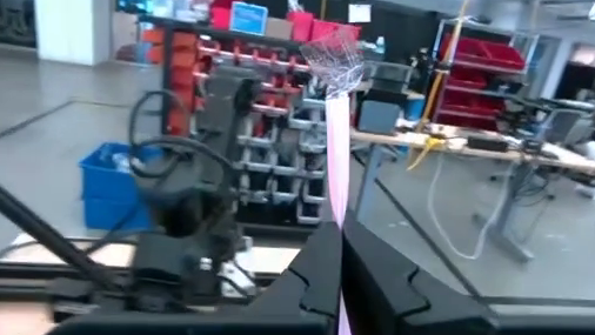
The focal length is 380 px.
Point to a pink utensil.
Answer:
(336, 158)

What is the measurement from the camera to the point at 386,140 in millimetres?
2200

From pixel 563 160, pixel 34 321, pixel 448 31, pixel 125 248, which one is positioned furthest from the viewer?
pixel 448 31

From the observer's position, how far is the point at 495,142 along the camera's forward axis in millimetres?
2409

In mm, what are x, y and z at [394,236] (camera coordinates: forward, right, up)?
(2767, 709, -506)

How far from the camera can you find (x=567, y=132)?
11.796ft

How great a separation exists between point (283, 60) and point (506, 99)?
3.692 meters

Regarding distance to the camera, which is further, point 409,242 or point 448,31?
point 448,31

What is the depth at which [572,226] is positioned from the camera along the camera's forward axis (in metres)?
3.423

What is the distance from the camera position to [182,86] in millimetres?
2449

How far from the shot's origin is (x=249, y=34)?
1982mm

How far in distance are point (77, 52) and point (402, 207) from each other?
4442 millimetres

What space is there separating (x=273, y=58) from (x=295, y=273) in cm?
208.9

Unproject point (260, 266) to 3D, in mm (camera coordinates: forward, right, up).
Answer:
(722, -70, -188)

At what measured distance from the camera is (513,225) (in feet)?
10.426

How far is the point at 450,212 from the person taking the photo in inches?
130.71

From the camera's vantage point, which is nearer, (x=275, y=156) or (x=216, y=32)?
(x=216, y=32)

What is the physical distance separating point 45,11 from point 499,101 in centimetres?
575.4
